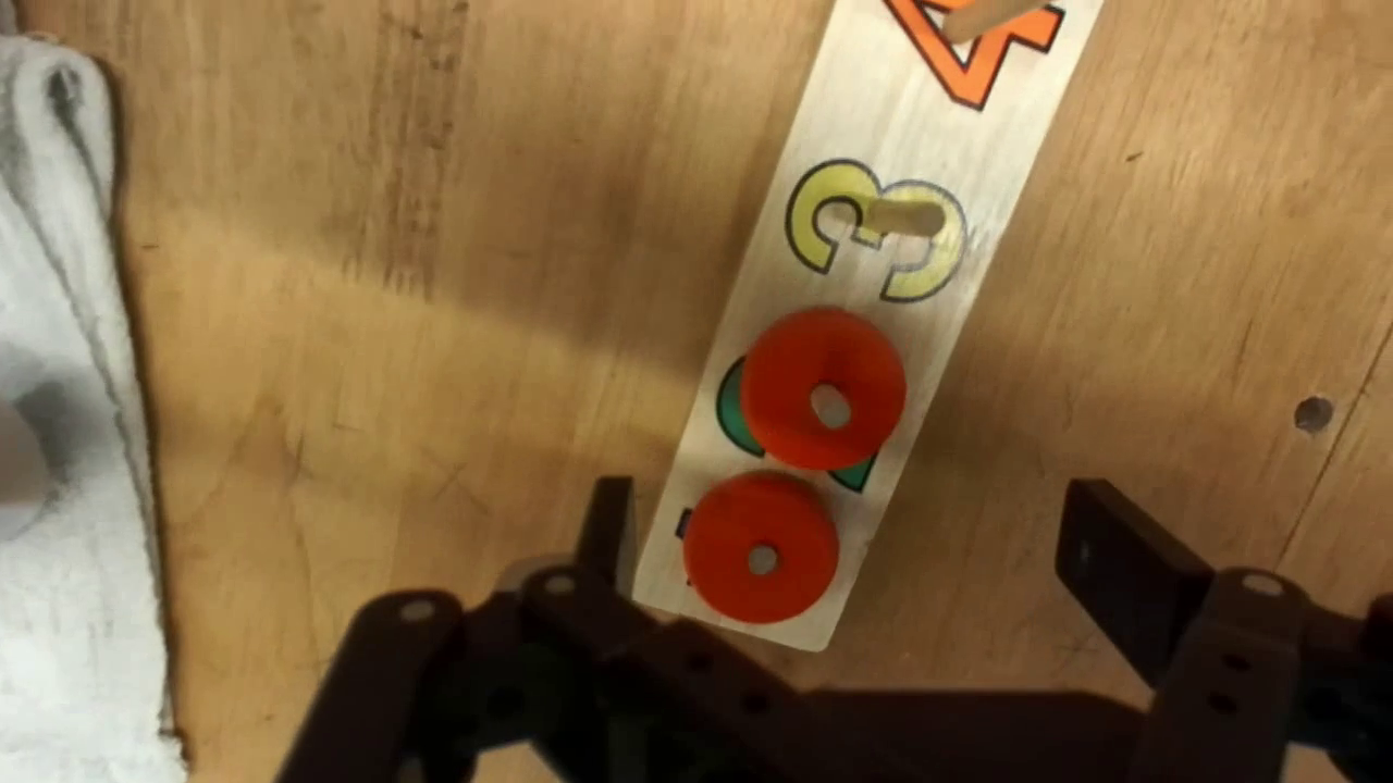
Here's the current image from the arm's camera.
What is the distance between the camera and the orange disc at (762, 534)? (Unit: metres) Looks like 0.187 m.
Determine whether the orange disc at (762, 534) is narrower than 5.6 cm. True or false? True
